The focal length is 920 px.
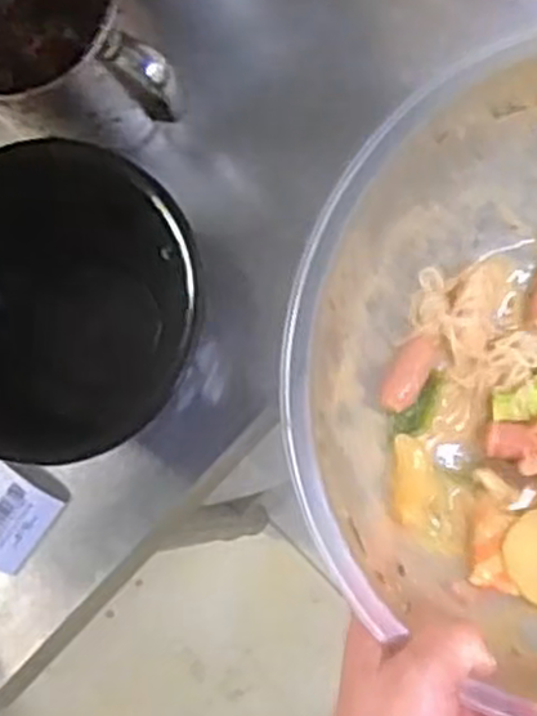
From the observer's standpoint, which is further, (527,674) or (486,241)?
(486,241)

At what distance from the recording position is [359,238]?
408 mm

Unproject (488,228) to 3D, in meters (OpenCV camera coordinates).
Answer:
(0.113, -0.065, 0.469)

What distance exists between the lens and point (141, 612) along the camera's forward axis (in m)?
1.354

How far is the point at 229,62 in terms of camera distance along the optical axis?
0.613 meters

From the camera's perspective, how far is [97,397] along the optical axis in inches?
22.26

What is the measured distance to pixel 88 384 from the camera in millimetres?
564

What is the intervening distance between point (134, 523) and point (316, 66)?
306mm

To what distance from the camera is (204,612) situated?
1.349 m

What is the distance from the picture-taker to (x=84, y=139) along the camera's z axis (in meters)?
0.560

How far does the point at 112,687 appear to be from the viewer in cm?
135.5

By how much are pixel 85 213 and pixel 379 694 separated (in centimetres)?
33.6

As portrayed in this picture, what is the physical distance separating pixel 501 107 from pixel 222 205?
0.255 metres

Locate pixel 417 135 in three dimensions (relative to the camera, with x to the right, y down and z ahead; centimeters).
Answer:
(6.2, -8.9, 38.3)

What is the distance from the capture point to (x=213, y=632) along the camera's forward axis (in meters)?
1.347

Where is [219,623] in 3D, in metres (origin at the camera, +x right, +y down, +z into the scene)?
(-0.072, 0.398, 1.347)

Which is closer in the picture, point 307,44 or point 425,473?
point 425,473

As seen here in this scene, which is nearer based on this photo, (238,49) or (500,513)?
(500,513)

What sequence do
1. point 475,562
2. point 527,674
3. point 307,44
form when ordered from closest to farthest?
point 527,674
point 475,562
point 307,44

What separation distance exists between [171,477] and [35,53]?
0.271 m

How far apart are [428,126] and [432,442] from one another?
0.536 ft

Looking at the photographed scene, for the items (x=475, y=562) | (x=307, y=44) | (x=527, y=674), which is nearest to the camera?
(x=527, y=674)
